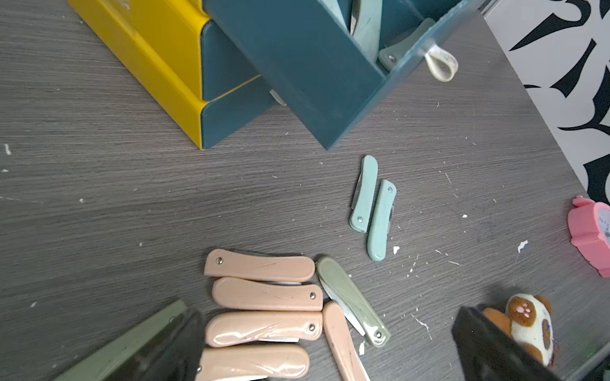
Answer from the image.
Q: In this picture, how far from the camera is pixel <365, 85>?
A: That's 10 cm.
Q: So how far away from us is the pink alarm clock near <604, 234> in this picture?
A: The pink alarm clock near <604, 234> sits about 42 cm away.
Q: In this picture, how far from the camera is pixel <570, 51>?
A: Its depth is about 55 cm.
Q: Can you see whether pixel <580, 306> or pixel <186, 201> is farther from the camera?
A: Pixel <580, 306>, by depth.
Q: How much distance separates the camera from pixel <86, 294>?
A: It's roughly 22 cm from the lens.
